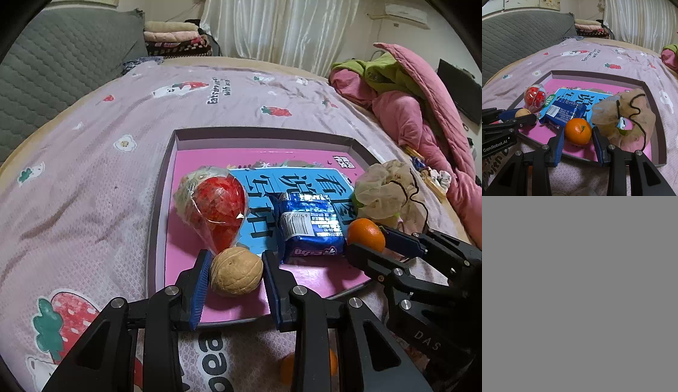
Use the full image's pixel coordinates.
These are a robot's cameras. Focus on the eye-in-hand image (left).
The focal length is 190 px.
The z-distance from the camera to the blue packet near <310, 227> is 13.6 cm.
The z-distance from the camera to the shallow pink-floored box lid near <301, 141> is 26.4 cm.
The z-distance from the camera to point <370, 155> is 24.3 cm.
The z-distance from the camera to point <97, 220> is 15.3 cm.
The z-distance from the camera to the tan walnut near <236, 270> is 9.8 cm.
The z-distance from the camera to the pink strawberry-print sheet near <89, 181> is 17.4 cm.
